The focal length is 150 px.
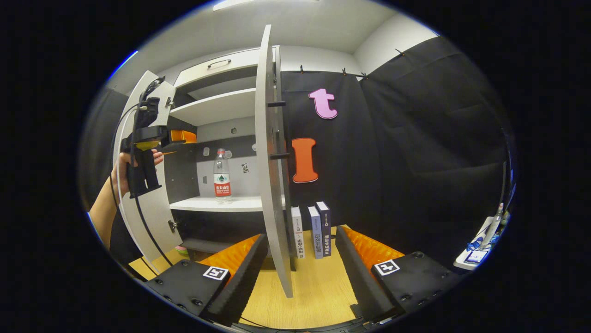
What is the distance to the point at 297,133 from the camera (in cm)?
87.1

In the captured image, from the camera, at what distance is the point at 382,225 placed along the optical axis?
2.991 feet

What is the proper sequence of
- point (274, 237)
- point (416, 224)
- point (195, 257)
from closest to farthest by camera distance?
point (274, 237) < point (195, 257) < point (416, 224)

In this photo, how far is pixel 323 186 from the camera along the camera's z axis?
88.5cm

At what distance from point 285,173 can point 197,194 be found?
62.2 cm

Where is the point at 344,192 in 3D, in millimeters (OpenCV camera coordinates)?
(306, 163, 900)

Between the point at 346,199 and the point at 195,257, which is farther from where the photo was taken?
the point at 346,199

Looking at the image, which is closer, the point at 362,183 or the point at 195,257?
the point at 195,257

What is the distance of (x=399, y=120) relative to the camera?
0.751 meters

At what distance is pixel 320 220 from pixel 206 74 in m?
0.821

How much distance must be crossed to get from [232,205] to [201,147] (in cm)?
49.0

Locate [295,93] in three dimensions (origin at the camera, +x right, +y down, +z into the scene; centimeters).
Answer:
(-0.4, -59.1, 87.8)

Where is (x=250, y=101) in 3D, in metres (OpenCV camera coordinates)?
(-0.194, -0.332, 0.543)

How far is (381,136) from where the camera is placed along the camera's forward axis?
35.44 inches

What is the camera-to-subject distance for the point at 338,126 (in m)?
0.901

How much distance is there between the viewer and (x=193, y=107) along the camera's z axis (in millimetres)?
454

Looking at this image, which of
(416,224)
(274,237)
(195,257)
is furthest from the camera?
(416,224)

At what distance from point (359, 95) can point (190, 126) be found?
1.173 meters

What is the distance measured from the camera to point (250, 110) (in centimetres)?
65.0

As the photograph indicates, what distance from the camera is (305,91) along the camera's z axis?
0.889m

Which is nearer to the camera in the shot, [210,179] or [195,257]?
[195,257]

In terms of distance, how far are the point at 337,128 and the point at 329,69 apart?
110.0cm

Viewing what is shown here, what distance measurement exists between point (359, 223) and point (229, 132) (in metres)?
1.074
